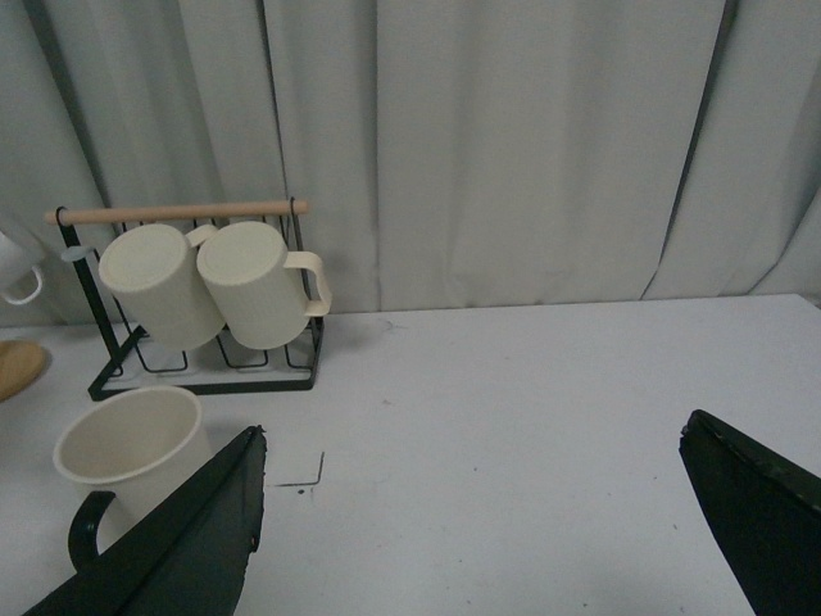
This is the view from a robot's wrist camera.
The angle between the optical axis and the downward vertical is 60 deg.
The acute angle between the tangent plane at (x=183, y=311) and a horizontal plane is 72 deg.
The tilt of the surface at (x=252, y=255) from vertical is 63 deg.
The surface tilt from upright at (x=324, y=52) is 6 deg.
